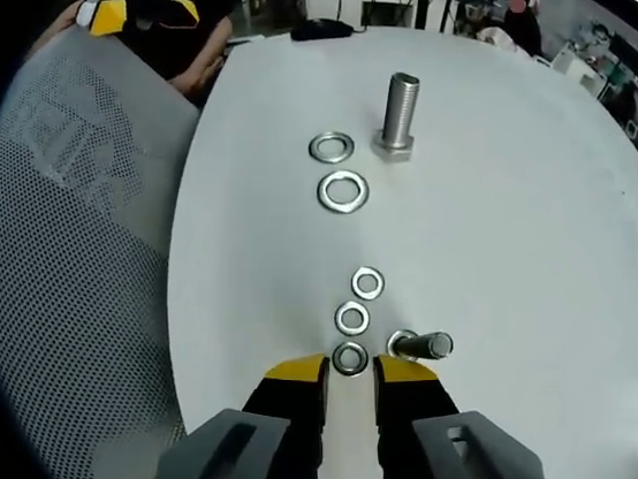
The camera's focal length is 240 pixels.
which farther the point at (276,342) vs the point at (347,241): The point at (347,241).
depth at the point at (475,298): 12.4 cm.
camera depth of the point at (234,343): 13.0 cm.
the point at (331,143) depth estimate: 19.0 cm.
